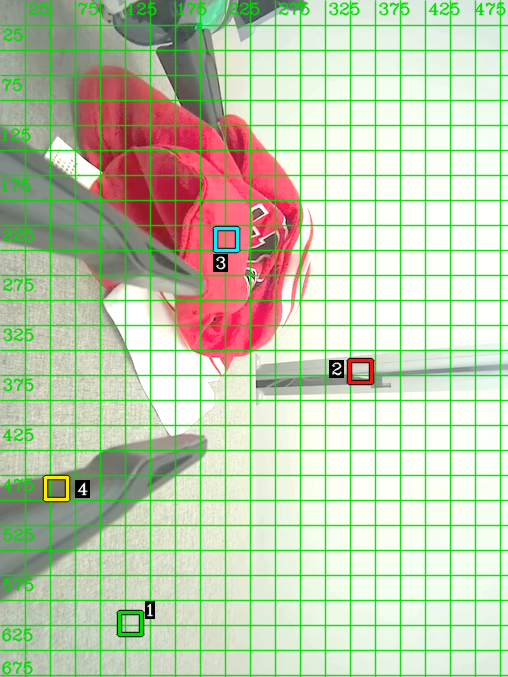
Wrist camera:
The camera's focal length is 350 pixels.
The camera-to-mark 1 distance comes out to 8.3in.
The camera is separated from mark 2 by 26.9in.
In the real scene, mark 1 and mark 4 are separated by 8.7in, point to point.
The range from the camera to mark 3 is 7.9in.
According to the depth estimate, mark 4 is 2.5in from the camera.
